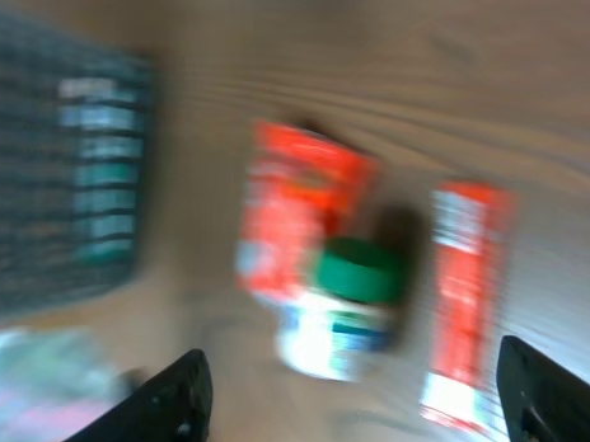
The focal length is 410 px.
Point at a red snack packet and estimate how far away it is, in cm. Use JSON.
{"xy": [472, 203], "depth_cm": 26.0}
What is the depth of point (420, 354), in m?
0.290
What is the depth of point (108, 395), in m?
1.012
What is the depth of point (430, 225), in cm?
28.5
